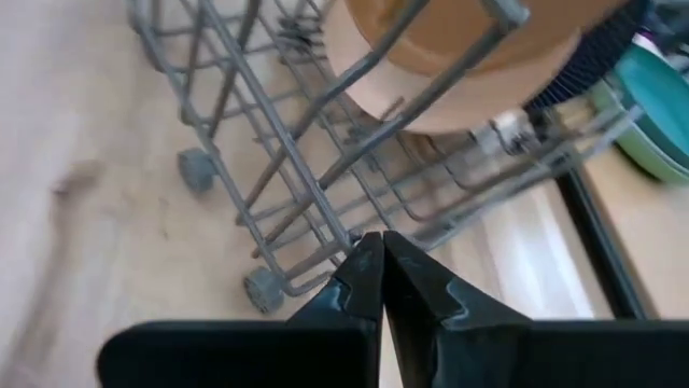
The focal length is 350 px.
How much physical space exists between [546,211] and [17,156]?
0.426 metres

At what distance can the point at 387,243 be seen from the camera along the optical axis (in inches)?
3.69

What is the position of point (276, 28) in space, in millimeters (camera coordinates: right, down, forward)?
(-60, -146, 310)

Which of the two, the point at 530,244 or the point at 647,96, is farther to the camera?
the point at 647,96

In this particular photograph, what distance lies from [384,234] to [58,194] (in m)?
0.175

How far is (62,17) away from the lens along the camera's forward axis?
0.226m

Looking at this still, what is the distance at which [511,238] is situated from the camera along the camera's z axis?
1.054 feet

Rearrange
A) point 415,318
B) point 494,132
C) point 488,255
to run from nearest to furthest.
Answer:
1. point 415,318
2. point 488,255
3. point 494,132

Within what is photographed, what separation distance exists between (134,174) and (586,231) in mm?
427

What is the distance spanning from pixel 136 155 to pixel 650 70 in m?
0.827

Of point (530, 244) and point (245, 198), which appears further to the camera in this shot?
point (530, 244)

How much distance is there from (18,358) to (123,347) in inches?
6.45

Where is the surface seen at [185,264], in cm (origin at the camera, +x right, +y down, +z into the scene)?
(-8.5, 3.9, 18.9)

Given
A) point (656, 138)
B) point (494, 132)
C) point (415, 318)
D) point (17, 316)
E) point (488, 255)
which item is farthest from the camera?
point (656, 138)

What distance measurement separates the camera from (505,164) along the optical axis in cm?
37.5

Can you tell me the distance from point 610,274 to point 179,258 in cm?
39.7

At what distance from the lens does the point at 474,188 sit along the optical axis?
31.6 cm

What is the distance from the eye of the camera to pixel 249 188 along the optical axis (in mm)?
228

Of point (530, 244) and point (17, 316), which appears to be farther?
point (530, 244)

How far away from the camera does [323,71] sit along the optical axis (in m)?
0.311

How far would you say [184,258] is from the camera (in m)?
0.190

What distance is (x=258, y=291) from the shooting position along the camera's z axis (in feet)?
0.635

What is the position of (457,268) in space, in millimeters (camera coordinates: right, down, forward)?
(89, 59, 274)
